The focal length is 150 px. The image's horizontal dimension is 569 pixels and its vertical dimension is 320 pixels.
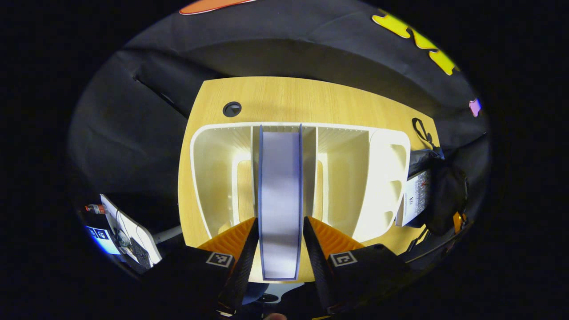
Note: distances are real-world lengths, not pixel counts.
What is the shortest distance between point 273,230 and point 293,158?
0.07 m

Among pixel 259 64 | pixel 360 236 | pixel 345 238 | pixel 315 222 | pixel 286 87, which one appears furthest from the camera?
pixel 286 87

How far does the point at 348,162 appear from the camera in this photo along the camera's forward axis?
23.6 centimetres

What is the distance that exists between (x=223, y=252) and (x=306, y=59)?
450 millimetres

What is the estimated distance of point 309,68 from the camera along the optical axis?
32.4 centimetres

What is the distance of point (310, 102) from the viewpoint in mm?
365

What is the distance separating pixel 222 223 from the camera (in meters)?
0.24

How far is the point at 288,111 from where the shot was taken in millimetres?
357

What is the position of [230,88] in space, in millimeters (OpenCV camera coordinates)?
(-163, -258, 358)

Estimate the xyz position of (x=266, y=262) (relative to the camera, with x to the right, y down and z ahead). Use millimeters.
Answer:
(-16, 106, 98)

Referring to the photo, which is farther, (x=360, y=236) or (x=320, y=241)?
(x=360, y=236)

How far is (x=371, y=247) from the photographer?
0.205 feet

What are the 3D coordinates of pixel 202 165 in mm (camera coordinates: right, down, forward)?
(-120, 6, 185)

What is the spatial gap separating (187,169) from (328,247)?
384mm

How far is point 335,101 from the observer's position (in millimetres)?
371

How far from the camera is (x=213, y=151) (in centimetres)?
21.5

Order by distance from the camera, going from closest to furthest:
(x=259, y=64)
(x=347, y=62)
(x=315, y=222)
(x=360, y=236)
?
1. (x=315, y=222)
2. (x=360, y=236)
3. (x=347, y=62)
4. (x=259, y=64)

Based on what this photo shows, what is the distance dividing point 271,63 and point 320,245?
44.7 cm

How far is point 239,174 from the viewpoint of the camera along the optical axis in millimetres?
328

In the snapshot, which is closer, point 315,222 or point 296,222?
point 296,222

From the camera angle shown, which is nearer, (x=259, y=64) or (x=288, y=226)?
(x=288, y=226)

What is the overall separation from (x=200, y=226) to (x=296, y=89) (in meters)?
0.53

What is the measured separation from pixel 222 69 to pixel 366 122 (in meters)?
0.48
